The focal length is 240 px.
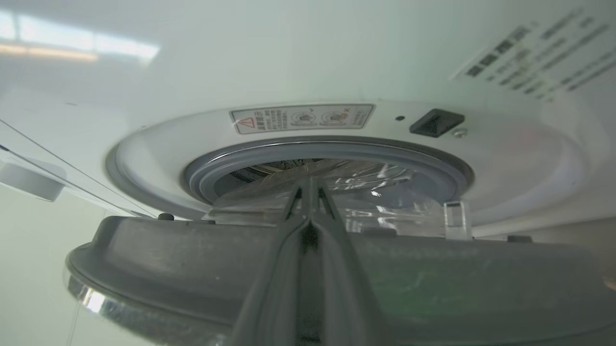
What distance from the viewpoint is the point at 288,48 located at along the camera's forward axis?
8.5cm

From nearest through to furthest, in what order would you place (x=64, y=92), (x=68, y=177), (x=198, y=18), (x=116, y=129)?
(x=198, y=18) → (x=64, y=92) → (x=116, y=129) → (x=68, y=177)

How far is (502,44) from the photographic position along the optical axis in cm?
8.1

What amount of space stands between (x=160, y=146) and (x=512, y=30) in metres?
0.221

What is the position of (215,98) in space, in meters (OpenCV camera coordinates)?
(-0.043, -0.035, 0.114)

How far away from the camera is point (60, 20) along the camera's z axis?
3.08 inches

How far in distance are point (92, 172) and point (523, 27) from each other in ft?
1.017

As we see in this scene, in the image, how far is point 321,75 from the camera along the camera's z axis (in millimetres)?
97

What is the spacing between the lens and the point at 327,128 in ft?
0.541

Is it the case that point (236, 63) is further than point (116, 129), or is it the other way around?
point (116, 129)

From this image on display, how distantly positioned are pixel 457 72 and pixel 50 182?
38.7 cm

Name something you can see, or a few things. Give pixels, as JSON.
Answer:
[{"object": "door", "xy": [168, 259]}]

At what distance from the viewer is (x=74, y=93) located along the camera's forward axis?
0.115 m

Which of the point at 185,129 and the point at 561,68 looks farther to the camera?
the point at 185,129

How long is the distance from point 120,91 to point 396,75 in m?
0.127

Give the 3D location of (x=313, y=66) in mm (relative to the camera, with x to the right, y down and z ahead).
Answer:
(3, -41, 92)

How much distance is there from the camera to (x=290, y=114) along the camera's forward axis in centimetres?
14.8

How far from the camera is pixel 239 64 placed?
9.4 cm
